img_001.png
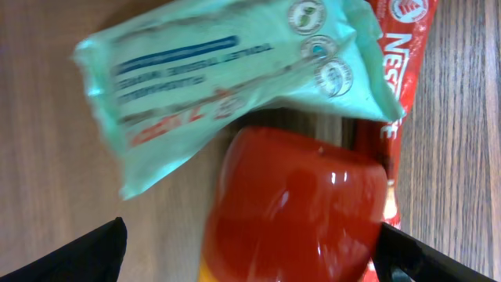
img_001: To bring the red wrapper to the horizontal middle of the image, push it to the left.
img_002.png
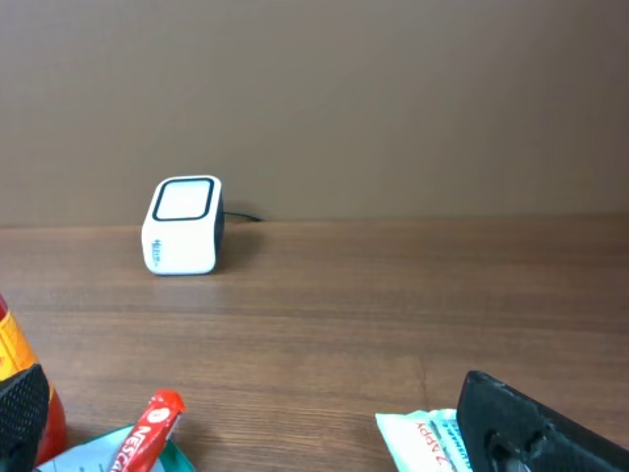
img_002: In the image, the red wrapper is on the left.
